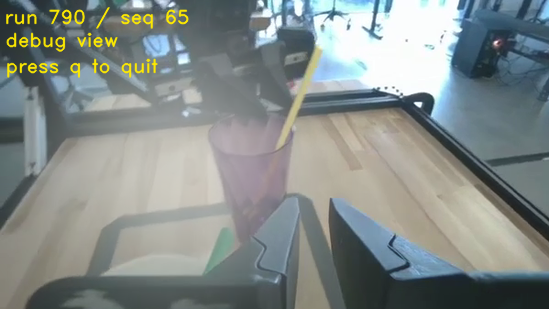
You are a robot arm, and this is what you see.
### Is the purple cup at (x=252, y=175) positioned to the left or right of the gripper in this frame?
Left

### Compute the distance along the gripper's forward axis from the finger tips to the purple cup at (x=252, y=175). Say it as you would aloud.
Eighteen centimetres

